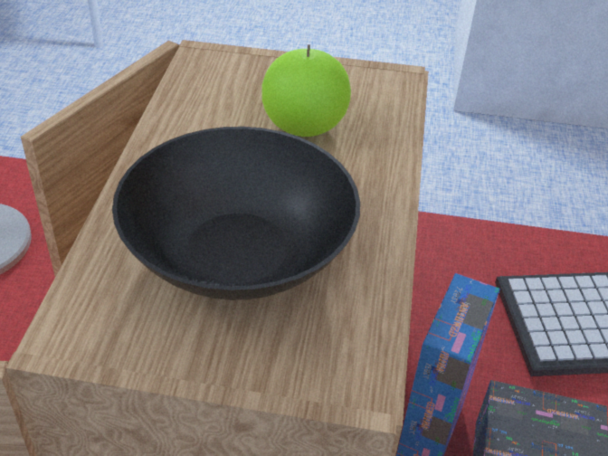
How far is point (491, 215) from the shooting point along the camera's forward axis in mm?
1934

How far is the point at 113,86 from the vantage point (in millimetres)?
702

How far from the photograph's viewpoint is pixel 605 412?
0.693 meters

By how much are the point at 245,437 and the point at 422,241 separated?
50.8 centimetres

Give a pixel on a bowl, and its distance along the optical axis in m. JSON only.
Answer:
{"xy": [236, 211], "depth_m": 0.579}

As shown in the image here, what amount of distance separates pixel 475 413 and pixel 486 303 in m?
0.175

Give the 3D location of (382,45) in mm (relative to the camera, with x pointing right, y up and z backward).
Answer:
(249, 582, -2514)

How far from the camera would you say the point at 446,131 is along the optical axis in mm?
2184

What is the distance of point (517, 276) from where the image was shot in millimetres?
886

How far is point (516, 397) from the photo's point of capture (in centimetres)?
69.9

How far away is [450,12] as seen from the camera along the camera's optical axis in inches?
106.18

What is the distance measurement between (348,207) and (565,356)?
1.260 ft

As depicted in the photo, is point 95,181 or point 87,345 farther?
point 95,181

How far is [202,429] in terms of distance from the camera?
1.580 feet

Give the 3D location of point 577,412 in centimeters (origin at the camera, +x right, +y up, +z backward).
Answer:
(23.8, -16.0, -69.1)

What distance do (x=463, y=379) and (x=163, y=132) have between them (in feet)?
1.033

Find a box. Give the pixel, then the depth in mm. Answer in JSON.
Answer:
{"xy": [446, 366], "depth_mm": 612}

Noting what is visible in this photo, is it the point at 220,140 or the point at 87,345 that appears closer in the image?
the point at 87,345
